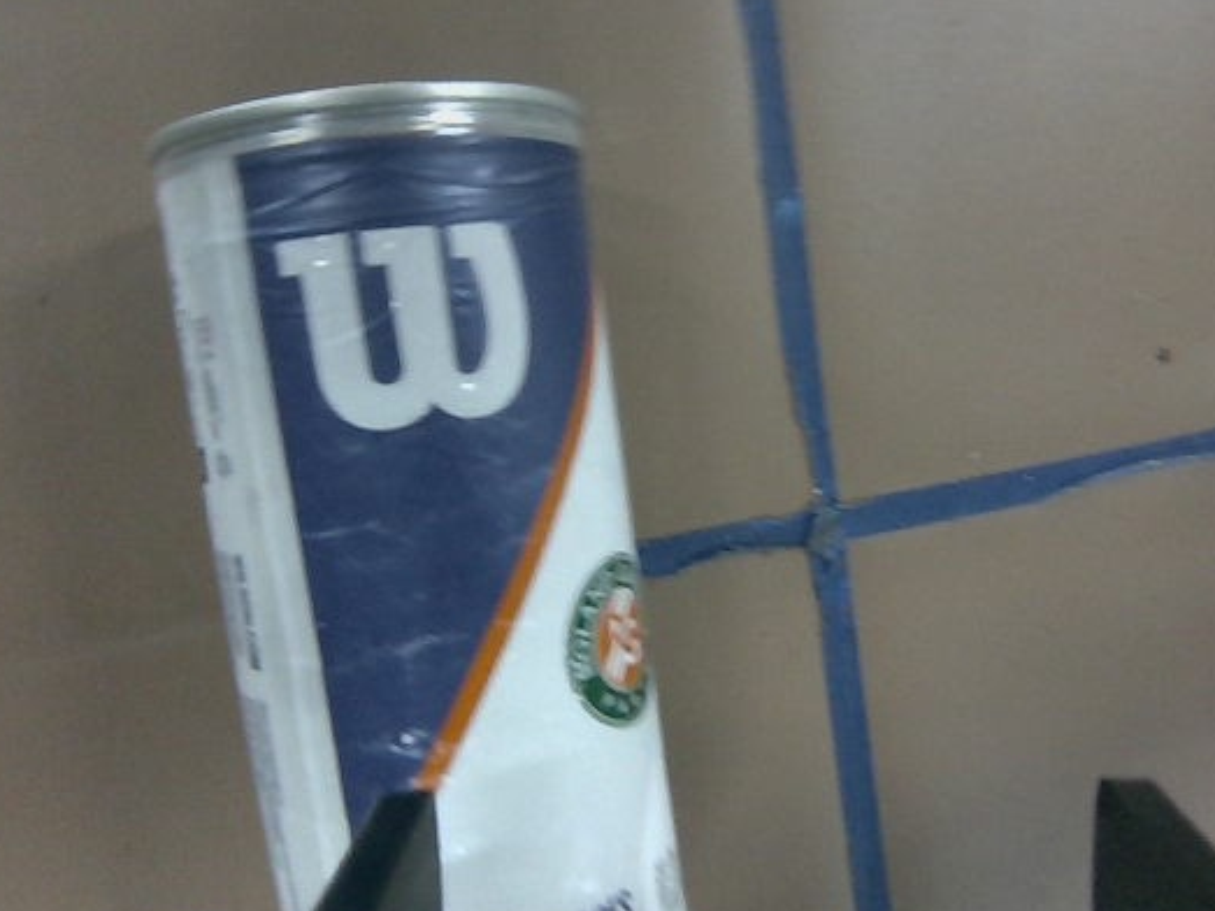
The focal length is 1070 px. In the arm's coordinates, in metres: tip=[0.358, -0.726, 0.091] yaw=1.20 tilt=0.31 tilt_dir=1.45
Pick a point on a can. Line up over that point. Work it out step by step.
Can: pixel (398, 372)
Where the gripper would land: (614, 670)
Offset right in the image: about -0.049 m
Offset up in the image: about 0.067 m
Image right, in the arm's axes = (cos(yaw), sin(yaw)) = (cos(1.20), sin(1.20)) = (0.362, 0.932)
Image up, in the arm's axes = (-sin(yaw), cos(yaw)) = (-0.932, 0.362)
Move = offset right * image right + offset up * image up = -0.049 * (0.362, 0.932) + 0.067 * (-0.932, 0.362) = (-0.080, -0.021) m
Target = tip + move = (0.358, -0.726) + (-0.080, -0.021) = (0.278, -0.747) m
Length of the move = sqrt((-0.080)^2 + (-0.021)^2) = 0.083 m
Lined up already (within 0.02 m)? 0.083 >= 0.02, so no
